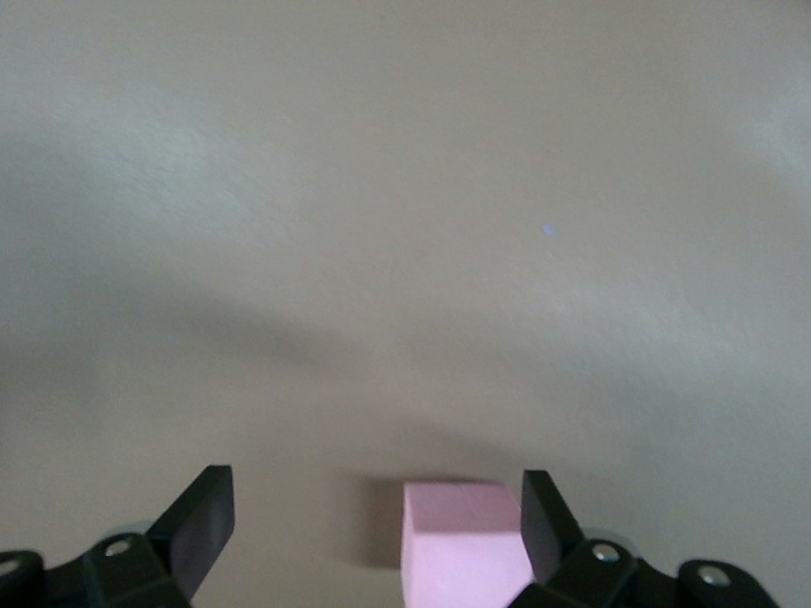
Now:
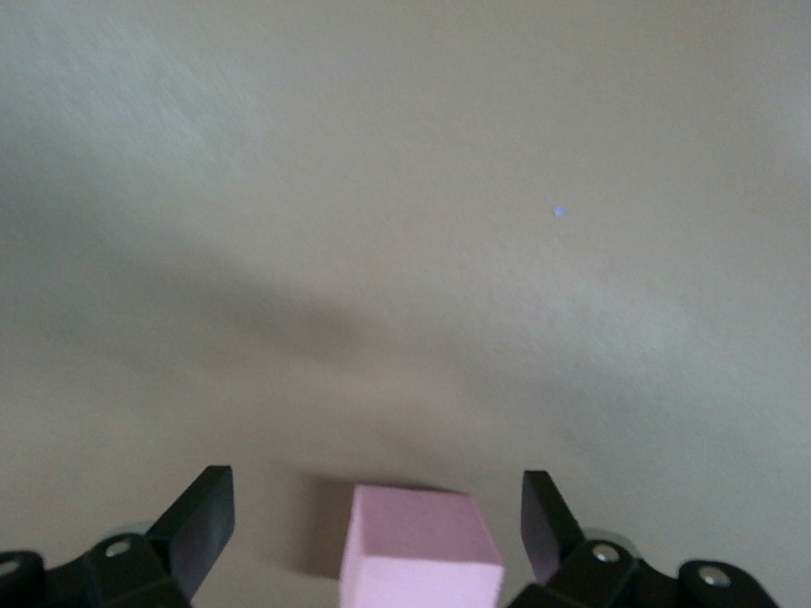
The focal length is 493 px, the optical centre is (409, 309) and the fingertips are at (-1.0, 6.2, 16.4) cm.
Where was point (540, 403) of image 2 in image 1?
[556, 396]
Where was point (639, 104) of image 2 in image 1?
[608, 129]
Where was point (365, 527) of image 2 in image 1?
[415, 514]
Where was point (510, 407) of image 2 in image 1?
[530, 402]
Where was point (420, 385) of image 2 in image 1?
[445, 390]
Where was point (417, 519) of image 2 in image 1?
[460, 505]
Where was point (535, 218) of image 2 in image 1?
[528, 237]
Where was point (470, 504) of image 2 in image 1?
[505, 490]
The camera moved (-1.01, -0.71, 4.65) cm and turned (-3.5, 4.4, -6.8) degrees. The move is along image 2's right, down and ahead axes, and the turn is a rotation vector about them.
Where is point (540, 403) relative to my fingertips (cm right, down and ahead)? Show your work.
Same point in image 1: (556, 396)
Lens distortion: small
Without the rotation = (556, 396) rotated by (3.5, -4.4, 6.8) degrees = (505, 378)
Shift in x = 505 - 540 = -35 px
Pixels from centre = 505 - 409 = 96 px
Depth = (focal length × move right - pixels from centre × move ahead) / shift = (493 × (-1.01) - 96 × 4.65) / (-35) = (-497.93 - 446.4) / (-35) = -944.33 / (-35) = 27.0 cm
Right of the camera = (x - centre x) × depth / focal length = (540 - 409) × 27.0 / 493 = 7.2 cm
Down from the camera = (y - centre y) × depth / focal length = (403 - 309) × 27.0 / 493 = 5.1 cm
From the fingertips = (right, down, depth) - fingertips = (7.2, 5.1, 27.0) - (-1.0, 6.2, 16.4) = (8.2, -1.1, 10.6) cm
If I closed now, would that point be between the fingertips? no
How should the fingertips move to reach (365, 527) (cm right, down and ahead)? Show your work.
Same point in image 1: (415, 514)
Lens distortion: small
Without the rotation = (415, 514) rotated by (3.5, -4.4, 6.8) degrees = (355, 477)
Shift in y = 477 - 527 = -50 px
Pixels from centre = 477 - 309 = 168 px
Depth = (focal length × move down - pixels from centre × move ahead) / shift = (493 × (-0.71) - 168 × 4.65) / (-50) = (-350.03 - 781.2) / (-50) = -1131.23 / (-50) = 22.6 cm
Right of the camera = (x - centre x) × depth / focal length = (365 - 409) × 22.6 / 493 = -2.0 cm
Down from the camera = (y - centre y) × depth / focal length = (527 - 309) × 22.6 / 493 = 10.0 cm
From the fingertips = (right, down, depth) - fingertips = (-2.0, 10.0, 22.6) - (-1.0, 6.2, 16.4) = (-1.0, 3.8, 6.2) cm
If I closed now, would that point be between the fingertips? no
